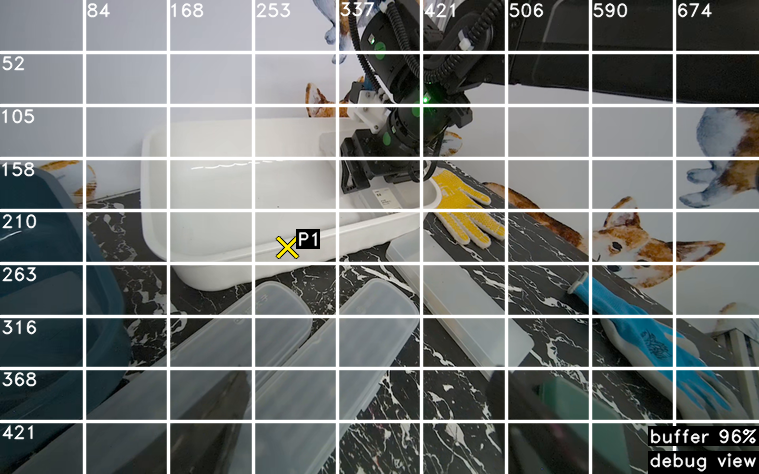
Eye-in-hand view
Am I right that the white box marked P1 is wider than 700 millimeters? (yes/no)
no
